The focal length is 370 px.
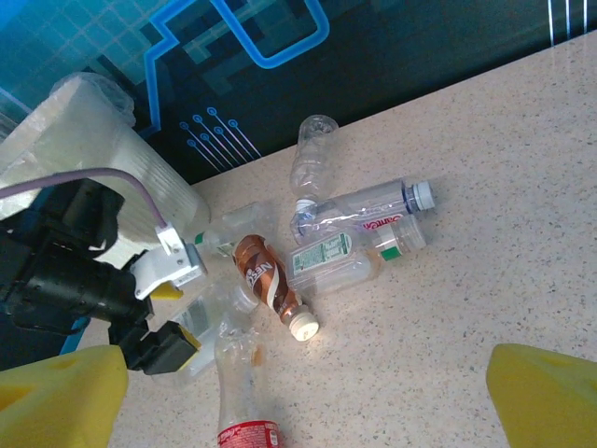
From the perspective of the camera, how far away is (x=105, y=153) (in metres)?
0.515

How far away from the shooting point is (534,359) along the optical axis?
78 millimetres

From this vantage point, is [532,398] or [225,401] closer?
[532,398]

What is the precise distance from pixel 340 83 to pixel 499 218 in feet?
1.089

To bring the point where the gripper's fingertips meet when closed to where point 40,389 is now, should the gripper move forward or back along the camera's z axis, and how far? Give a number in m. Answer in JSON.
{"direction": "back", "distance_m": 0.025}

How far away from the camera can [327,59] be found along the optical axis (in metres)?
0.557

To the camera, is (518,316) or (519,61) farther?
(519,61)

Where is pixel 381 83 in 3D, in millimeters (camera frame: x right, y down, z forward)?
(129, -230, 580)

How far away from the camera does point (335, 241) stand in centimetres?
42.1

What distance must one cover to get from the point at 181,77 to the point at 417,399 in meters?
0.585

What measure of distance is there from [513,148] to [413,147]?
129 millimetres

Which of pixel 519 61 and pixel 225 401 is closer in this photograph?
pixel 225 401

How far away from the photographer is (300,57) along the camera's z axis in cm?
56.0

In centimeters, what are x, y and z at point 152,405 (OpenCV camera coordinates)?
(-21.0, 25.3, 51.5)

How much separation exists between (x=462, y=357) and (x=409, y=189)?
18.7 centimetres

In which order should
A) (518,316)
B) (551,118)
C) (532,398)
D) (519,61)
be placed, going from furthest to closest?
(519,61)
(551,118)
(518,316)
(532,398)

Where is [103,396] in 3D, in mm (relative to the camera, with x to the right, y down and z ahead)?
(-46, 39, 84)

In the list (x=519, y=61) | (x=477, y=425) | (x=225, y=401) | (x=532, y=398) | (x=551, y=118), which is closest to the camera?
(x=532, y=398)

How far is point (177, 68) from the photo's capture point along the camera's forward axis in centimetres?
60.0

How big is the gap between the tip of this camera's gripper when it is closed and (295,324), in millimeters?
339

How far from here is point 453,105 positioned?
1.714ft

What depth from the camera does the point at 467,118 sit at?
19.49 inches

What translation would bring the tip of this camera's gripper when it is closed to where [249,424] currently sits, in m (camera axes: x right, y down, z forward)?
(-0.051, 0.159, 0.264)

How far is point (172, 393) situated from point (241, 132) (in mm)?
458

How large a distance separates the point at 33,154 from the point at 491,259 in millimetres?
546

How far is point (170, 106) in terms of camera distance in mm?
665

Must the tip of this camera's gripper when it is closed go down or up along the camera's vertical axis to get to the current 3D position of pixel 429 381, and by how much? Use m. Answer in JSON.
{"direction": "down", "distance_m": 0.110}
